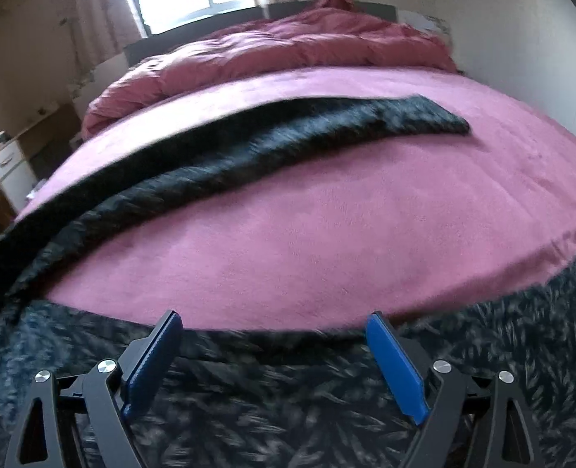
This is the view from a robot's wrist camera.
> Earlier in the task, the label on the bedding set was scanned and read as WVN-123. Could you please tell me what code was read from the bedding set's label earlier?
The code read from the bedding set's label was WVN-123.
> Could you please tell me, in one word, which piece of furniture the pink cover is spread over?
Bed
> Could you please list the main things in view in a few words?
Bed, pink and dark covers, gripper fingers
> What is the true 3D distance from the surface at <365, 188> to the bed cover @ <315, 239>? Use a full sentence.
The segment joining the surface at <365, 188> and the bed cover @ <315, 239> has a length of 6.8 cm.
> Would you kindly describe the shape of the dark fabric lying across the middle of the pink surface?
A long, curved strip
